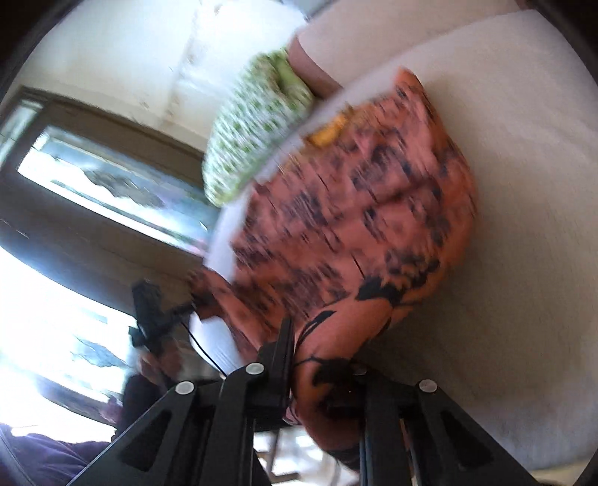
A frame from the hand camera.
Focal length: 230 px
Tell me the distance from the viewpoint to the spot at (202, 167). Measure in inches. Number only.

48.4

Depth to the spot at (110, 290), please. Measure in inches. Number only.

36.9

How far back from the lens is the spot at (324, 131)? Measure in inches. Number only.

15.0

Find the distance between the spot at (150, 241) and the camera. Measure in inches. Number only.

42.3

